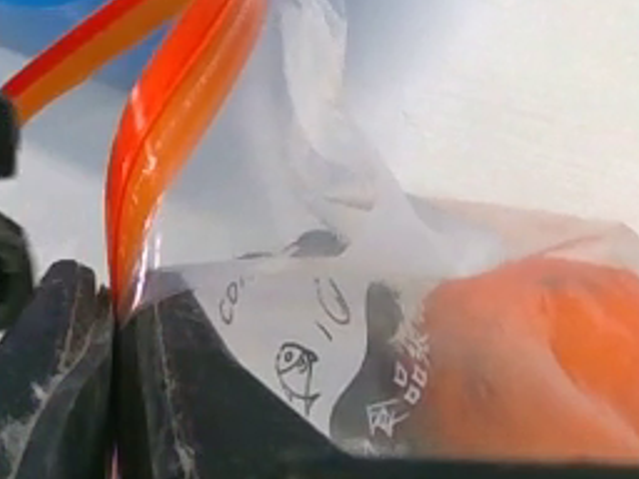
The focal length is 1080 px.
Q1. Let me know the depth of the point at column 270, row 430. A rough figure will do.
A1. 9 centimetres

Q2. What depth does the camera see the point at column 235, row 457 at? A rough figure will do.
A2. 9 centimetres

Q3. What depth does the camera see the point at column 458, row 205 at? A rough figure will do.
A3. 40 centimetres

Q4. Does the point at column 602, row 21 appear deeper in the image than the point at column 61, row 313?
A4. yes

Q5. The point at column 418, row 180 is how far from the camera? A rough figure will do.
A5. 40 centimetres

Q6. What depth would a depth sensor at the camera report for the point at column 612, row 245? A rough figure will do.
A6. 38 centimetres

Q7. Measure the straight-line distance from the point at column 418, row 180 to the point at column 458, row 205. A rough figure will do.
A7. 2 centimetres

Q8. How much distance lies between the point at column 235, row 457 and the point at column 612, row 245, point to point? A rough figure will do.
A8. 31 centimetres

